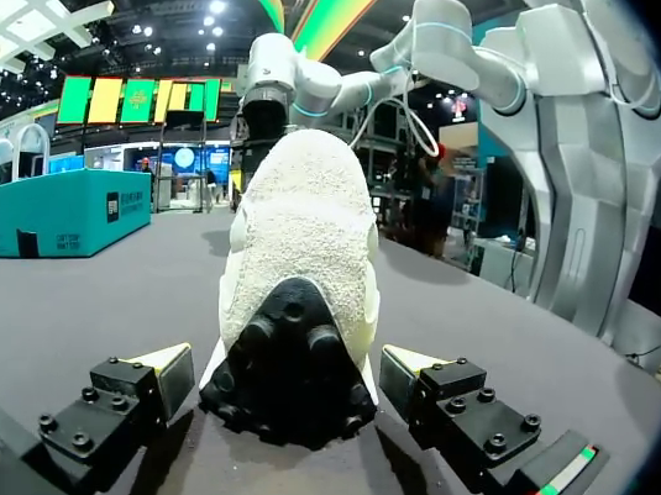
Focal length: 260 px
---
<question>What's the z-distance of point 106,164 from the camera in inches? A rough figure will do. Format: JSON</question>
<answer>{"result_in": 144}</answer>
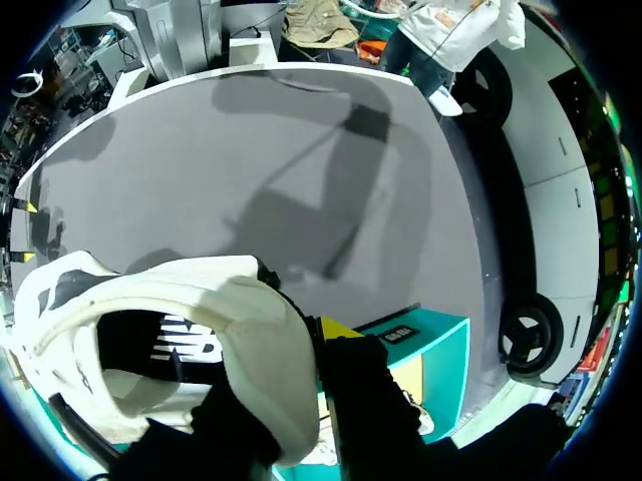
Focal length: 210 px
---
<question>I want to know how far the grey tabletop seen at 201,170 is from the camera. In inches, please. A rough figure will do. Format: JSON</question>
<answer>{"result_in": 13}</answer>
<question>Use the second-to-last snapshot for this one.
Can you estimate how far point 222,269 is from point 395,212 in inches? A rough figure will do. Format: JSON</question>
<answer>{"result_in": 111}</answer>
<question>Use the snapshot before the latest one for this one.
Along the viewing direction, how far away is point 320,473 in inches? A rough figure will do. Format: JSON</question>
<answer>{"result_in": 3}</answer>
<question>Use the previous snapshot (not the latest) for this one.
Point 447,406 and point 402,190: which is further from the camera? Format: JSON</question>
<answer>{"result": "point 402,190"}</answer>
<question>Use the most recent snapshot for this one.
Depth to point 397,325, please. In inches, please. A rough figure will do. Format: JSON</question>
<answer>{"result_in": 13}</answer>
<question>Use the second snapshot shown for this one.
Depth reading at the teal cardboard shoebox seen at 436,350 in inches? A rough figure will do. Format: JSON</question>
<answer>{"result_in": 13}</answer>
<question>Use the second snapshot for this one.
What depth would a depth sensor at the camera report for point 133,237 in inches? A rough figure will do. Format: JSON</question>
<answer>{"result_in": 11}</answer>
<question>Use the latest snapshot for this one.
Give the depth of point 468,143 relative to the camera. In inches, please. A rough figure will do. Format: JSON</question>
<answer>{"result_in": 69}</answer>
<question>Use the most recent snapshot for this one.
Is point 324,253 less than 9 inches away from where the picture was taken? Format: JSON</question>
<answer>{"result": false}</answer>
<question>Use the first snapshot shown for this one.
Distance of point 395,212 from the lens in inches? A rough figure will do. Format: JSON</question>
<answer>{"result_in": 116}</answer>
